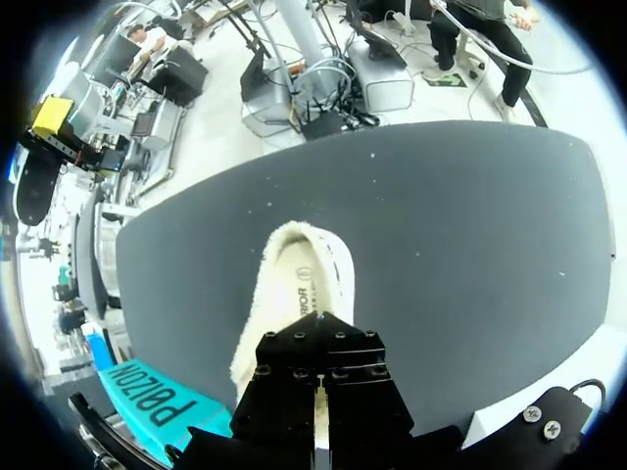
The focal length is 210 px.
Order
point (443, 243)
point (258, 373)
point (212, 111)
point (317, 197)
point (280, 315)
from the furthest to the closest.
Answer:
1. point (212, 111)
2. point (317, 197)
3. point (443, 243)
4. point (280, 315)
5. point (258, 373)

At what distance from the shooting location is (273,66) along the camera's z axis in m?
0.751

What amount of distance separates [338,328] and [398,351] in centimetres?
13.8

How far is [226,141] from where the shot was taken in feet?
3.801

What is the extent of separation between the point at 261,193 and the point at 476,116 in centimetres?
129.3

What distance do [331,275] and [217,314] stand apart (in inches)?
7.58

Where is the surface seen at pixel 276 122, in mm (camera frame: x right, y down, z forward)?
(-204, -559, 852)

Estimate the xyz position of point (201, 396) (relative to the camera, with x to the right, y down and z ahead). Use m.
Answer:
(-0.221, 0.289, 0.256)

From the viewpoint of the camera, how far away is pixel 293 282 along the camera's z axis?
0.547 feet

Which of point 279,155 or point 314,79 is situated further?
point 314,79

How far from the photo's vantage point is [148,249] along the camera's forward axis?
11.98 inches

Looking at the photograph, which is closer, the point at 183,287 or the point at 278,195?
the point at 278,195

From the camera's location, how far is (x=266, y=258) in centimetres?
16.9

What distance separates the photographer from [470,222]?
0.169 meters

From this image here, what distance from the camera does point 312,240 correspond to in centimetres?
15.6

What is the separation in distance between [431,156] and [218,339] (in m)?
0.352

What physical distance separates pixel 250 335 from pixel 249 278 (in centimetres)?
10.6

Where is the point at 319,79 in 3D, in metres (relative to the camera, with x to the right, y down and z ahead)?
(-0.001, -0.743, 0.742)

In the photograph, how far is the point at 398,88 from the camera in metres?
0.658

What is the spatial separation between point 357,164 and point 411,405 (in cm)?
29.1

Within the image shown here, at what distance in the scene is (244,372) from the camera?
0.370 ft

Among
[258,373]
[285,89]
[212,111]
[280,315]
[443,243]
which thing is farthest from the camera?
[212,111]

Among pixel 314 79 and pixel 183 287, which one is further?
pixel 314 79
